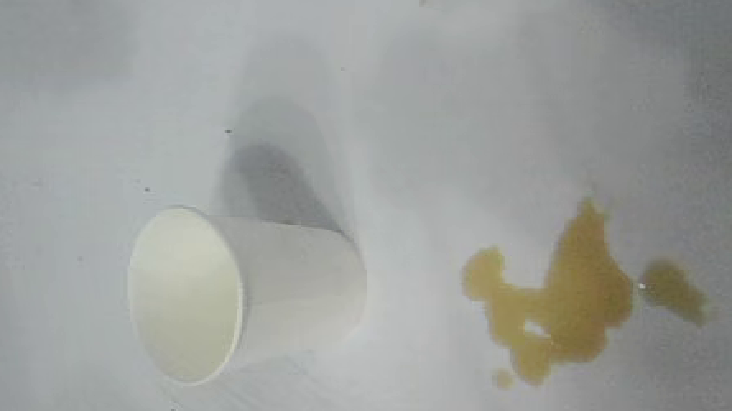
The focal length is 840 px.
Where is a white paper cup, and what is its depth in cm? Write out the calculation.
Position in the image: (194, 316)
Opposite edges: (130, 295), (364, 295)
Apparent size = 364 - 130 = 234 px
True size ≈ 9.7 cm
Depth = focal length · true size / apparent size = 840 · 9.7 / 234 = 34.8 cm
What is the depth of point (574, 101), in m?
0.288
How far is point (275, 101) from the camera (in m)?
0.397
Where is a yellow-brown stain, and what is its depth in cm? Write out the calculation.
Position in the image: (583, 300)
Opposite edges: (491, 328), (617, 265)
Apparent size = √((617 - 491)² + (328 - 265)²) = 141 px
True size ≈ 5.3 cm
Depth = focal length · true size / apparent size = 840 · 5.3 / 141 = 31.6 cm
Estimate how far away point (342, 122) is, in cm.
36.6
